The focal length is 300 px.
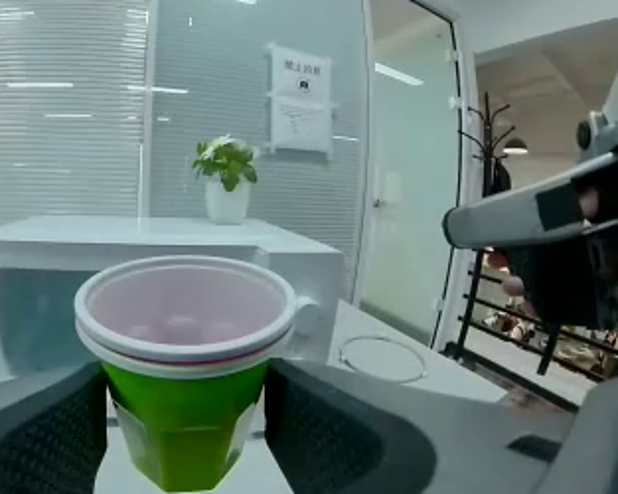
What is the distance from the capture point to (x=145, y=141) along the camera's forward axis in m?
1.00

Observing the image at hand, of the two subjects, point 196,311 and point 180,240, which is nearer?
point 196,311

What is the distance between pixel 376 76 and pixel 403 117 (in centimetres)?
33.4

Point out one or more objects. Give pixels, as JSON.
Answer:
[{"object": "cup", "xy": [184, 392]}]

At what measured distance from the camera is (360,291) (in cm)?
185.7

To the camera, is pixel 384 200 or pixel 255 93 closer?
pixel 255 93

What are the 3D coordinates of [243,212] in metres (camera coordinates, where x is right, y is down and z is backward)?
(-0.108, -0.059, -0.503)

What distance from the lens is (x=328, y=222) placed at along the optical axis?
1615 mm

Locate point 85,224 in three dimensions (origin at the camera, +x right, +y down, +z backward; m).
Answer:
(-0.338, -0.031, -0.371)

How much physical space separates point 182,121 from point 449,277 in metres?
2.17

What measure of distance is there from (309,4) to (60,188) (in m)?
1.52

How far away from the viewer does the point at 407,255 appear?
2.15 meters

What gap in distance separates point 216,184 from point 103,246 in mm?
224

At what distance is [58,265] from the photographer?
0.25 meters

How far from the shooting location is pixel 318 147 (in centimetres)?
148.7

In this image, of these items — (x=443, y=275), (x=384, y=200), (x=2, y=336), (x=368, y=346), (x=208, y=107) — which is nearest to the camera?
(x=2, y=336)

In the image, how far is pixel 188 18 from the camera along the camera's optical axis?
1001mm

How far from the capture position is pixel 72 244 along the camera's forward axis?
0.814ft
